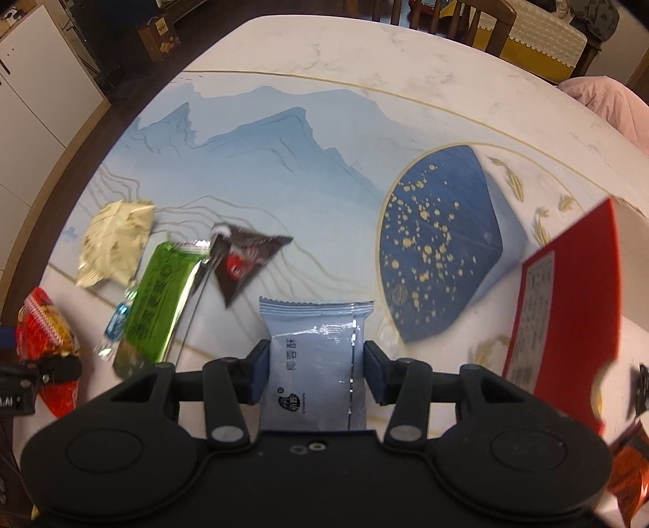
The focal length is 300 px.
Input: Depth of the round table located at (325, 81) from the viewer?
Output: 28 cm
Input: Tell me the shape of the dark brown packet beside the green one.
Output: It is roughly triangular.
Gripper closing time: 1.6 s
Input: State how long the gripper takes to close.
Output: The gripper takes 1.6 s to close.
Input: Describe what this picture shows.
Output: A black gripper holds a pale packet over a marble-look table with a blue mountain design, with several colourful wrapped snacks on the left and an open red box on the right.
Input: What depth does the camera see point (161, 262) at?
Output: 20 cm
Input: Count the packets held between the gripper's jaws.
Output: There is one packet between the jaws.
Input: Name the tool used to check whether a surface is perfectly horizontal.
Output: A spirit level
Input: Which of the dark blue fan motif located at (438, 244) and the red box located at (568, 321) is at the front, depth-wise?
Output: the red box
